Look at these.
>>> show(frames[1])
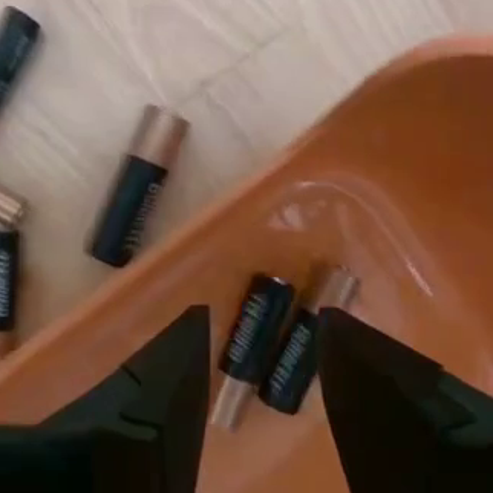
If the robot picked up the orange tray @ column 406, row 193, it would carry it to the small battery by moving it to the left in the frame.
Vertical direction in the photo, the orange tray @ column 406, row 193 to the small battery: down.
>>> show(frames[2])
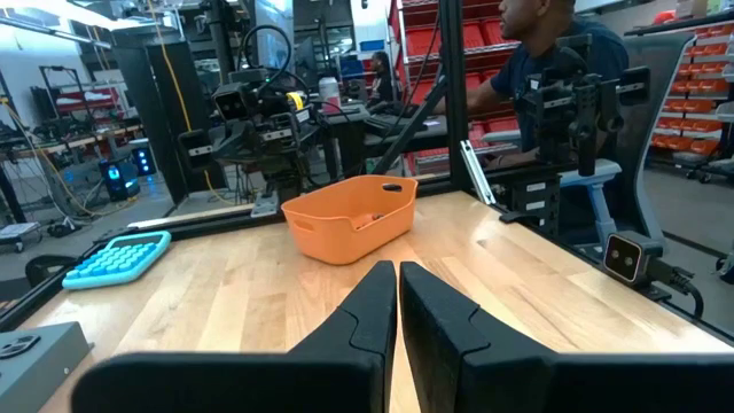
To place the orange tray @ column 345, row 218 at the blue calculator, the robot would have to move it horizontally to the left in the image.
